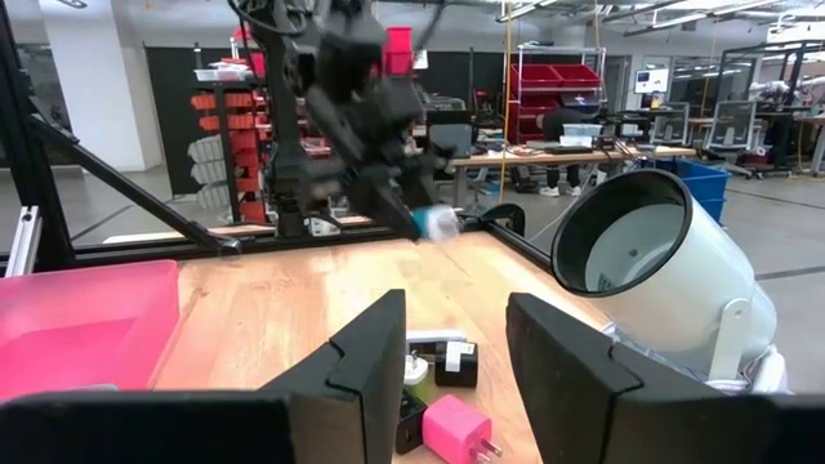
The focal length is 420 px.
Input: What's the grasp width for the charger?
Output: Around 4.1 centimetres.
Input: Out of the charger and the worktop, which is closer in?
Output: The charger.
